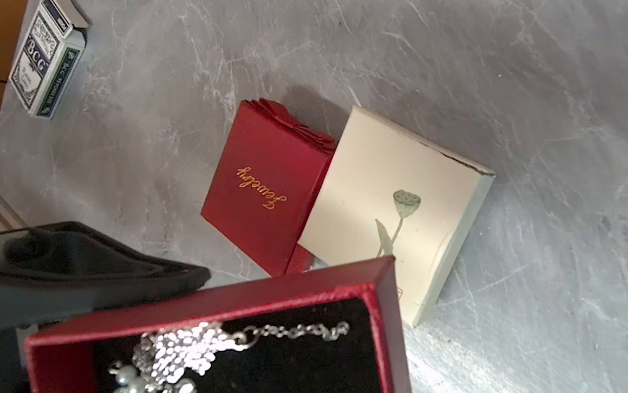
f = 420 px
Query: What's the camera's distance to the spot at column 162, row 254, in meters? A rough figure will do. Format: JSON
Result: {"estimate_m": 0.41}
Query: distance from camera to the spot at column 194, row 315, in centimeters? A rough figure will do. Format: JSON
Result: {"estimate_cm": 10}
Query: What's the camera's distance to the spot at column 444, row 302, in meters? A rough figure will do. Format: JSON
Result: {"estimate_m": 0.25}
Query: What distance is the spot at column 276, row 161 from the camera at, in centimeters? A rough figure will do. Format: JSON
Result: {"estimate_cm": 28}
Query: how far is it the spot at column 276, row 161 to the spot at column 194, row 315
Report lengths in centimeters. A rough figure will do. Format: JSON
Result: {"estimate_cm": 19}
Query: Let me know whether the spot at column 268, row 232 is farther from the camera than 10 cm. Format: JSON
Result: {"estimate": true}
